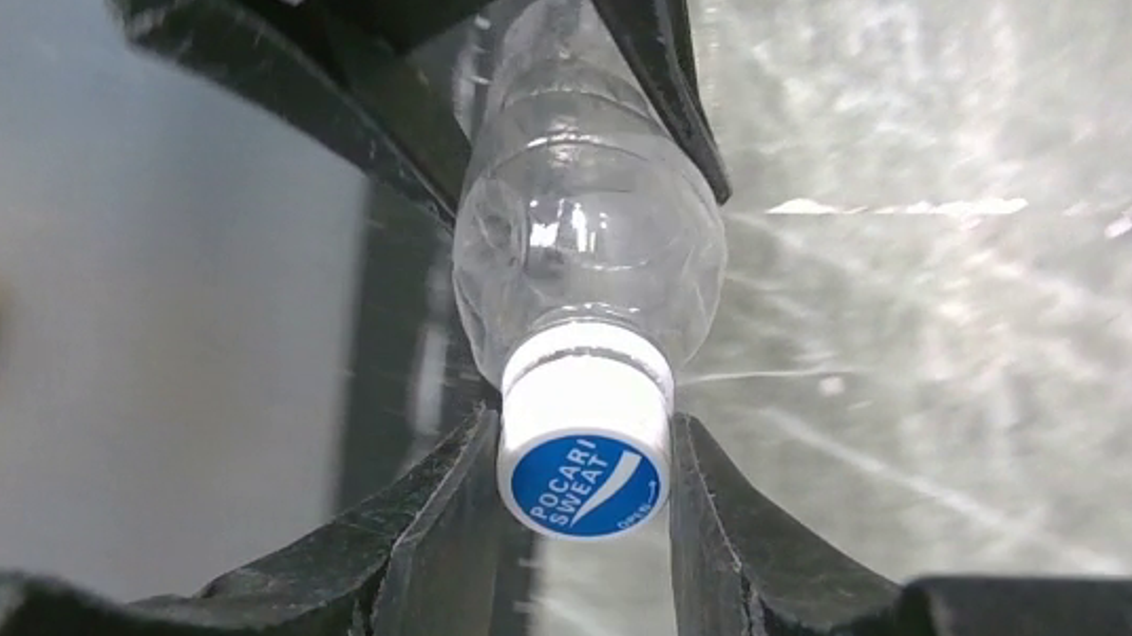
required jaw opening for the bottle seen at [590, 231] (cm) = 5.8
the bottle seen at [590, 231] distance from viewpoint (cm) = 16.0
